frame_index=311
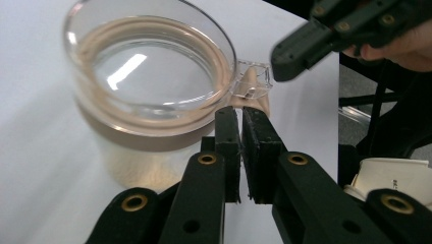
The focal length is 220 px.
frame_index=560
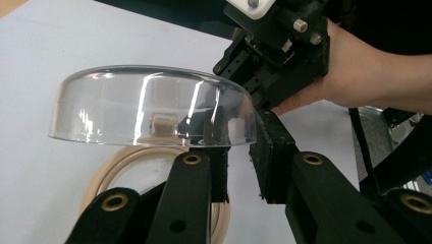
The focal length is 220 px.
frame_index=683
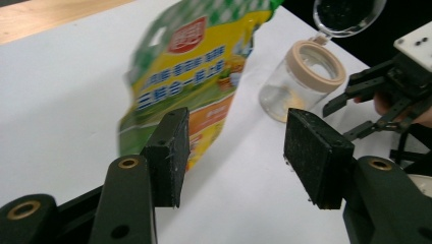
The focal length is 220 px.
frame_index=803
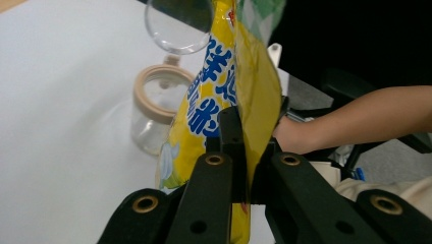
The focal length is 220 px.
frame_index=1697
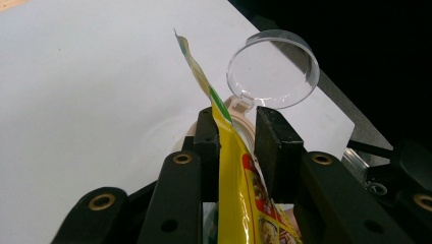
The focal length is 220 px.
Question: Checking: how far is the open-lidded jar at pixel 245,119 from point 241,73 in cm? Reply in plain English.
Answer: 5.2 cm or so.

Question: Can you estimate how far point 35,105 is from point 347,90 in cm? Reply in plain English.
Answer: 132.2 cm or so.

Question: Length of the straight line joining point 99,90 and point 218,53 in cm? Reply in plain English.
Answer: Around 19.6 cm.

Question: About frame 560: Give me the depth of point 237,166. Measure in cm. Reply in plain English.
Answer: That's 24.1 cm.

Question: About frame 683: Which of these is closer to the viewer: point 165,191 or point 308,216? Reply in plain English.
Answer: Point 165,191, I think.

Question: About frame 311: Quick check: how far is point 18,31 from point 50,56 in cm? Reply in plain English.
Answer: 4.4 cm or so.

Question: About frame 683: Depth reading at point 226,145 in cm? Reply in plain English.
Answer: Its depth is about 28.5 cm.

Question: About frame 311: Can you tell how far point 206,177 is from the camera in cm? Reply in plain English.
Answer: About 6.5 cm.

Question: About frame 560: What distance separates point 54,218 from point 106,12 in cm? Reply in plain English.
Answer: About 30.1 cm, straight-line.

